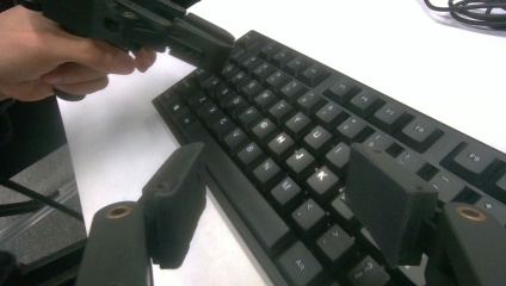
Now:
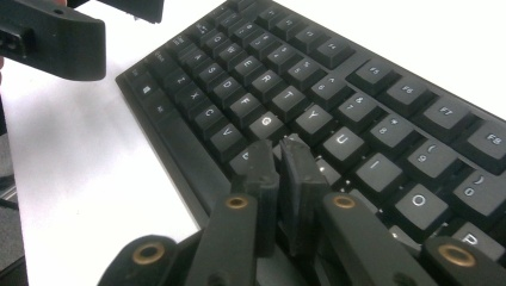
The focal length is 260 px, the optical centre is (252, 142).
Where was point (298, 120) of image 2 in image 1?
[287, 123]
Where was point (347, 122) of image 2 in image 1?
[321, 122]
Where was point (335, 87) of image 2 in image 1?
[314, 99]
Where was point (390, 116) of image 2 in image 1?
[351, 117]
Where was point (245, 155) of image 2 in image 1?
[248, 149]
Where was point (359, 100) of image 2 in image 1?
[330, 107]
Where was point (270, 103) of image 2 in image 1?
[267, 112]
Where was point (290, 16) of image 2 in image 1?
[284, 50]
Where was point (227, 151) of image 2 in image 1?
[236, 148]
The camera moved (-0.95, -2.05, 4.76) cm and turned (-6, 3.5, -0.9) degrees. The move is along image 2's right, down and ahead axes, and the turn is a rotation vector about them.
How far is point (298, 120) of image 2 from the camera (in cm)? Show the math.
Same point in image 1: (287, 123)
Lens distortion: small
Corrected for the turn = (287, 123) rotated by (6, -3.5, 0.9) degrees = (272, 96)
Disparity in x = 272 − 298 = -26 px
Pixels from centre = 272 − 252 = 20 px
Depth = (focal length × move right − pixels from centre × move ahead) ÷ disparity = (260 × (-0.95) − 20 × 4.76) ÷ (-26) = (-247 − 95.2) ÷ (-26) = -342.2 ÷ (-26) = 13.2 cm
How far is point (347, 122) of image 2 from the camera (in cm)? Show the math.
Same point in image 1: (321, 122)
Lens distortion: small
Corrected for the turn = (321, 122) rotated by (6, -3.5, 0.9) degrees = (306, 96)
Disparity in x = 306 − 347 = -41 px
Pixels from centre = 306 − 252 = 54 px
Depth = (focal length × move right − pixels from centre × move ahead) ÷ disparity = (260 × (-0.95) − 54 × 4.76) ÷ (-41) = (-247 − 257.04) ÷ (-41) = -504.04 ÷ (-41) = 12.3 cm
